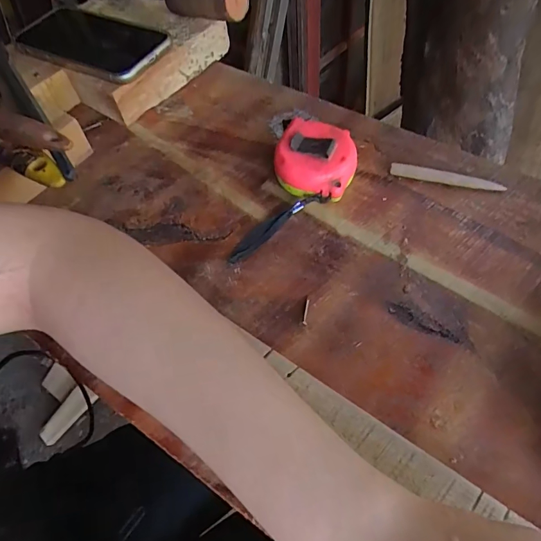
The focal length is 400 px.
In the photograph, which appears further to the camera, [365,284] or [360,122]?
[360,122]

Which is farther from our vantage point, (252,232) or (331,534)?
(252,232)

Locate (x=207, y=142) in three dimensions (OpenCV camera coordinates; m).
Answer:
(-0.058, -0.118, 0.370)

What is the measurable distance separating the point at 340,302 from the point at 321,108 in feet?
0.70

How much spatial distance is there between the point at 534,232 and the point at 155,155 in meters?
0.32

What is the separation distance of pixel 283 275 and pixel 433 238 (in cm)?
11.8

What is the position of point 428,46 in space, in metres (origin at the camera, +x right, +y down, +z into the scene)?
(0.390, -0.553, 0.990)

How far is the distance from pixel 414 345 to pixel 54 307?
0.21 meters

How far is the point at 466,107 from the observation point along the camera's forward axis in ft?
3.13

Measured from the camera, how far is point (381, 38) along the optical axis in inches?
47.97

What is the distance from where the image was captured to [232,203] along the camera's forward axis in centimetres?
33.0

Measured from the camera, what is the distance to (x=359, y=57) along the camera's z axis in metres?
1.49

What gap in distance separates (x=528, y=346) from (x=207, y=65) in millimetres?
399

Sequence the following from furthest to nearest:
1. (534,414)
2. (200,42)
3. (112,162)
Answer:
(200,42)
(112,162)
(534,414)

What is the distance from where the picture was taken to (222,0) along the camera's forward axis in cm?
37.0

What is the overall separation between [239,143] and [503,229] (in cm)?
23.3

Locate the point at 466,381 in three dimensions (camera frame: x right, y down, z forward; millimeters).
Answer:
(120, 68, 246)

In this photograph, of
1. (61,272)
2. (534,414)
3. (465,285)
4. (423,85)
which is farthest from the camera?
(423,85)

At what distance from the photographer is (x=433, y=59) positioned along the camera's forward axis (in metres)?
0.98

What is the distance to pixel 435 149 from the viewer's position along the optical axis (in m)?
0.35

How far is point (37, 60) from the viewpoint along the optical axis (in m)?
0.39

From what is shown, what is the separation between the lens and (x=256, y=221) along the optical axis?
319 millimetres

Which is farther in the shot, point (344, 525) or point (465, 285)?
point (465, 285)
